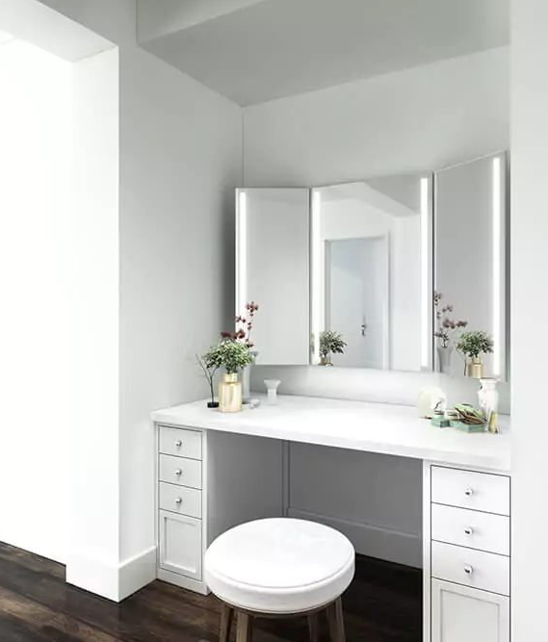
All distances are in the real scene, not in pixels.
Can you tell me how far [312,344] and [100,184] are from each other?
1.22 m

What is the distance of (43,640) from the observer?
196 centimetres

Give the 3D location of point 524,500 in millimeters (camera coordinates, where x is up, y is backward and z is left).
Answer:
(-493, -1412, -689)

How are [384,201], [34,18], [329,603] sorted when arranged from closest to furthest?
1. [329,603]
2. [34,18]
3. [384,201]

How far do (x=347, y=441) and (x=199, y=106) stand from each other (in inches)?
72.9

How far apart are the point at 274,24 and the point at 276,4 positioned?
14cm

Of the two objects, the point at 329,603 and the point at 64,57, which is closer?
the point at 329,603

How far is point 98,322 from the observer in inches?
92.4

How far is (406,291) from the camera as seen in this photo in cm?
244

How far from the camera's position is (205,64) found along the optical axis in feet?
8.41

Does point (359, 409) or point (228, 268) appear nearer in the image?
point (359, 409)

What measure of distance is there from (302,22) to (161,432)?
1827mm

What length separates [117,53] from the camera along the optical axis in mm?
2313

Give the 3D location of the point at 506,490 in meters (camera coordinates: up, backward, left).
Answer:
(-0.52, -1.58, -0.71)

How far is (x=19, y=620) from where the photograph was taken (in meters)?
2.10

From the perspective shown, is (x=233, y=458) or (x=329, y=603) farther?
(x=233, y=458)

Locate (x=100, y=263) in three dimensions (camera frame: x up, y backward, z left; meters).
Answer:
(0.25, -2.34, 0.75)

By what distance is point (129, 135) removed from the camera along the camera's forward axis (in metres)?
2.35

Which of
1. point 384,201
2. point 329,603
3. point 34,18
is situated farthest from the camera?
point 384,201

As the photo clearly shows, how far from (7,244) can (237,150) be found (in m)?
1.31

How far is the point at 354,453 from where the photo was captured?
266cm

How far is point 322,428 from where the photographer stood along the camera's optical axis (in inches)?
79.8

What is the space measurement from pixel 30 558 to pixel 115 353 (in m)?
1.25
